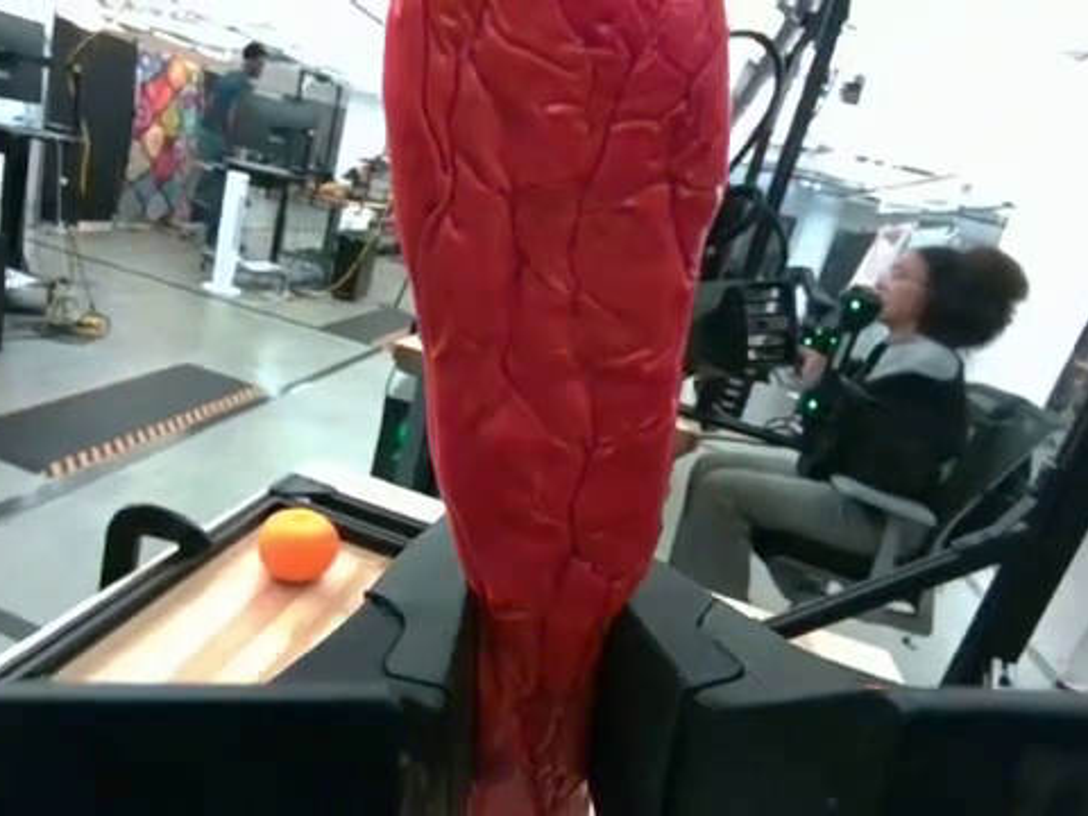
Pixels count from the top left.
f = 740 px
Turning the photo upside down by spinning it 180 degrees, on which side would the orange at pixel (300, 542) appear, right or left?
Right
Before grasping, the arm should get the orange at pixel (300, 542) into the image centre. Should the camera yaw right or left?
Left
